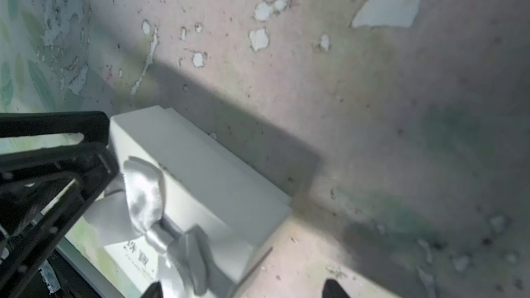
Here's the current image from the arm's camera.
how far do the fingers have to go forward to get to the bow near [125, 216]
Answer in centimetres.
about 3.6 centimetres
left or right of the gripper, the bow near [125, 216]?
left
